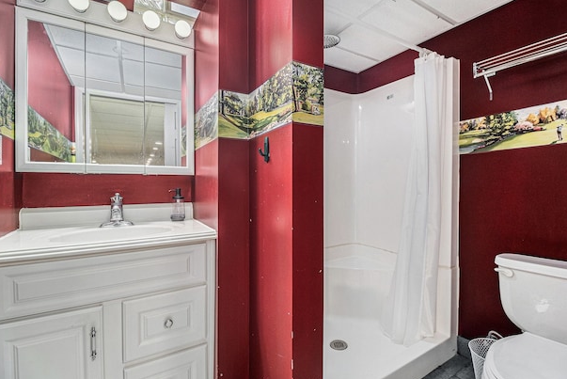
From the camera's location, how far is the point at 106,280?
1.10 m

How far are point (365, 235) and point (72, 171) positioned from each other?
2.21 meters

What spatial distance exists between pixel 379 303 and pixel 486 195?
3.63ft

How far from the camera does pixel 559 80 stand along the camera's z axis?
1.36 metres

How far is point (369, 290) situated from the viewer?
2187mm

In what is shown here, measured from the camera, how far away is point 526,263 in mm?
1317

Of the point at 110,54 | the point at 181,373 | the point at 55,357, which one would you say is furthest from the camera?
the point at 110,54

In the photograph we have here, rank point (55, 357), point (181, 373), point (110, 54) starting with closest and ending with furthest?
point (55, 357)
point (181, 373)
point (110, 54)

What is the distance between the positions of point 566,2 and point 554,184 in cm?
93

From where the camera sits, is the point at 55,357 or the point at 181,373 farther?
the point at 181,373

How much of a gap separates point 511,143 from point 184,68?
204 cm

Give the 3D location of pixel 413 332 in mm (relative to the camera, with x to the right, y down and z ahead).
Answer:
(825, 905, 1705)

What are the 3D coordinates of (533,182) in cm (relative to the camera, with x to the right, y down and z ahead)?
(139, -4, 146)

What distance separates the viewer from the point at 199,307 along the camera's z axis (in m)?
1.29

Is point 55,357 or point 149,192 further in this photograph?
point 149,192

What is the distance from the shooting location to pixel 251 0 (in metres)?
1.36

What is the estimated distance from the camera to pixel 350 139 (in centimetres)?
258

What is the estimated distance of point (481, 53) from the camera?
1653mm

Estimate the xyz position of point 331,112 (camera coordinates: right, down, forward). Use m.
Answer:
(0.44, -0.70, 2.43)

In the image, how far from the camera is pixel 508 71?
154 cm

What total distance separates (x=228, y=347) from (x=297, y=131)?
3.55 ft

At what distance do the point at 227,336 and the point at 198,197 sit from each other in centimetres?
79

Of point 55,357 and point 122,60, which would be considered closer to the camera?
point 55,357
